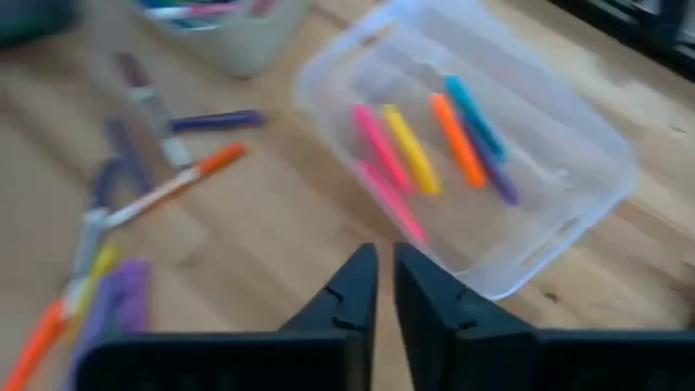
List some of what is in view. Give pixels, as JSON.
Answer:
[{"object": "clear plastic bin", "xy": [565, 212]}]

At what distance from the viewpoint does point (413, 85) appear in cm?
31.7

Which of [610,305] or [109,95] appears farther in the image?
[109,95]

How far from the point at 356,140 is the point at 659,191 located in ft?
0.83

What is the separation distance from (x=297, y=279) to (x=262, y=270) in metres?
0.03

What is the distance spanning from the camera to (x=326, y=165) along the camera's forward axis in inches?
12.09

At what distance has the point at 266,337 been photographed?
0.04 m

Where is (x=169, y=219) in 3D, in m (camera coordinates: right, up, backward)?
(-0.160, -0.021, -0.305)

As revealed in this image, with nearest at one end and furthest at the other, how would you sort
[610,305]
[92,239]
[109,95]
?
[610,305] < [92,239] < [109,95]

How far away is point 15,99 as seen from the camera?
33.8cm

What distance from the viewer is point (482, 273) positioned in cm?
28.1

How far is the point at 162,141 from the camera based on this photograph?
32.0cm

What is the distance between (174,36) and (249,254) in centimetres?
22.5

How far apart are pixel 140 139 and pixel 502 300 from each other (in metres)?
0.34

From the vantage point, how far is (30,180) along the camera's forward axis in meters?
0.32

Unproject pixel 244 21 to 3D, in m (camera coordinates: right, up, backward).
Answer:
(-0.082, 0.132, -0.265)

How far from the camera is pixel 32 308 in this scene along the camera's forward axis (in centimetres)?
29.5

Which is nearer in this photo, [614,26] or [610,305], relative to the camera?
[610,305]
